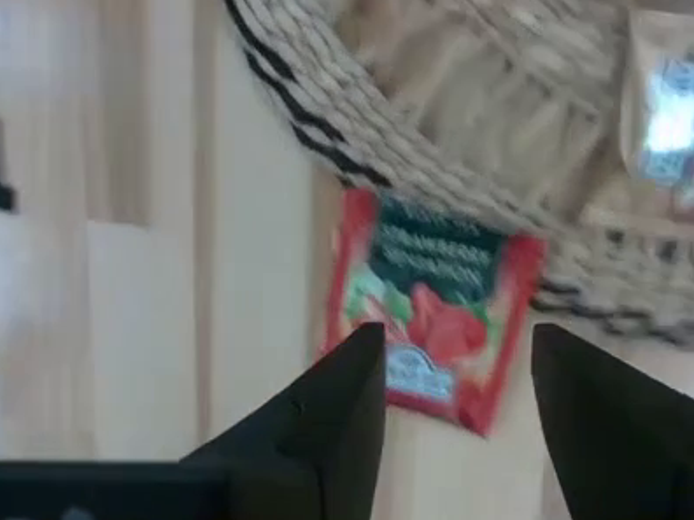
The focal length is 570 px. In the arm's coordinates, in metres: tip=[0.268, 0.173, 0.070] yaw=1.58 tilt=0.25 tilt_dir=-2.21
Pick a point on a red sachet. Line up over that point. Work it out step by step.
Red sachet: at (435, 275)
Going straight down, the gripper lands at: (485, 258)
Error right in the picture ≈ -0.016 m
Error up in the picture ≈ -0.007 m
Picture right, in the arm's axes = (cos(yaw), sin(yaw)) = (cos(1.58), sin(1.58)) = (-0.009, 1.000)
Picture up, in the arm's axes = (-sin(yaw), cos(yaw)) = (-1.000, -0.009)
Move = error right × picture right + error up × picture up = -0.016 × (-0.009, 1.000) + (-0.007) × (-1.000, -0.009) = (0.007, -0.016) m
Goal = tip + move = (0.268, 0.173) + (0.007, -0.016) = (0.275, 0.157) m
Distance to move = √(0.007² + (-0.016)²) = 0.017 m
Lined up before the move (within 0.02 m)? 0.017 < 0.02, so yes
